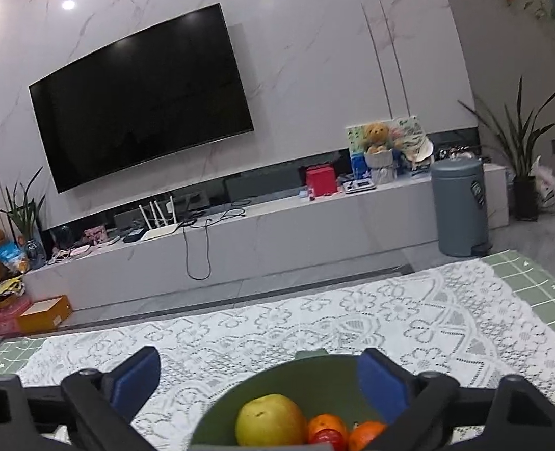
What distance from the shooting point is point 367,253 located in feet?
5.958

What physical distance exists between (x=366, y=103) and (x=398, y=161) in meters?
0.340

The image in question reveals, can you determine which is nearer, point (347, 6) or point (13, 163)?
point (347, 6)

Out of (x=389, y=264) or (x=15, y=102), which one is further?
(x=15, y=102)

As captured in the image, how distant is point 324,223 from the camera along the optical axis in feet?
5.893

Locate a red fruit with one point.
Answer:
(328, 438)

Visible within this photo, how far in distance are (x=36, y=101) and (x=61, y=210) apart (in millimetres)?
717

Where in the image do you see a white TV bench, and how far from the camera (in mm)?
[267, 235], 1824 mm

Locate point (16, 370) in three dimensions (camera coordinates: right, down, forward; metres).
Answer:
(-0.527, 0.281, 0.596)

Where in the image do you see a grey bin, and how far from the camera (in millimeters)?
(460,210), 1496 millimeters

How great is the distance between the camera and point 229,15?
178.4 centimetres

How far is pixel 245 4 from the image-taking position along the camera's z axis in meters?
1.767

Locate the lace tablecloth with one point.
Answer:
[369, 322]

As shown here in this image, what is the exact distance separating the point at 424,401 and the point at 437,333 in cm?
42.8

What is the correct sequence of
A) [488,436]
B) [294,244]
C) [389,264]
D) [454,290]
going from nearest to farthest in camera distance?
[488,436], [454,290], [389,264], [294,244]

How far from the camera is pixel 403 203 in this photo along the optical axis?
174.2cm

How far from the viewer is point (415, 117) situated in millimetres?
1858

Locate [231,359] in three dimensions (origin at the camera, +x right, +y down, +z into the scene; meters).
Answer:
(-0.064, 0.188, 0.513)

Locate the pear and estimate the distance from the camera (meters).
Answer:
[269,422], 0.280 meters

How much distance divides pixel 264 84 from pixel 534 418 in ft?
6.485

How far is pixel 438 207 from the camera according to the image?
1593 millimetres

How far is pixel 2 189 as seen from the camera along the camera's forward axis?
2.113 meters
